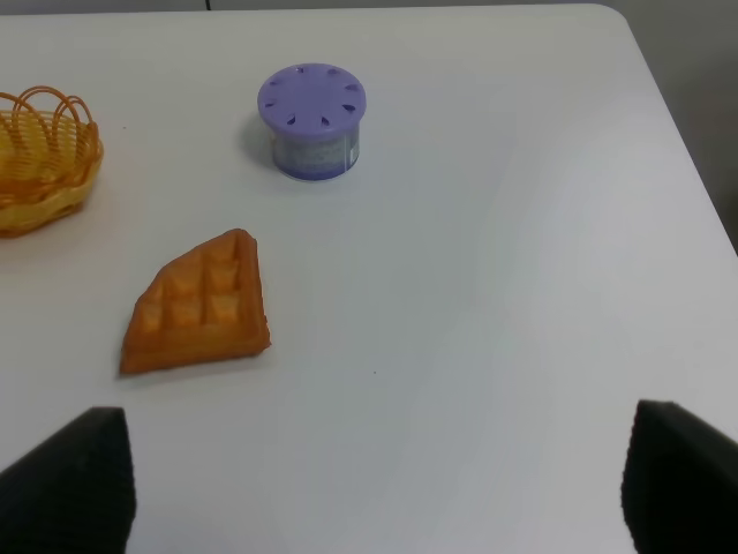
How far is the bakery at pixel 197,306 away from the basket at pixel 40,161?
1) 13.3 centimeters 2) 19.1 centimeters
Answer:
2
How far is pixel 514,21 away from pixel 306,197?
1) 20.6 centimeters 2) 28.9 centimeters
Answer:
2
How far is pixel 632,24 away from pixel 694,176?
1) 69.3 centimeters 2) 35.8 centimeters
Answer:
2
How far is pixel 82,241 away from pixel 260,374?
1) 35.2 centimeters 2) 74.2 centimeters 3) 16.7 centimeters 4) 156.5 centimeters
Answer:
3
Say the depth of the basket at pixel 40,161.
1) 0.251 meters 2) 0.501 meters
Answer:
2
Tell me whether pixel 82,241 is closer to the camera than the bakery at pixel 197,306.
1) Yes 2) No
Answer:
2
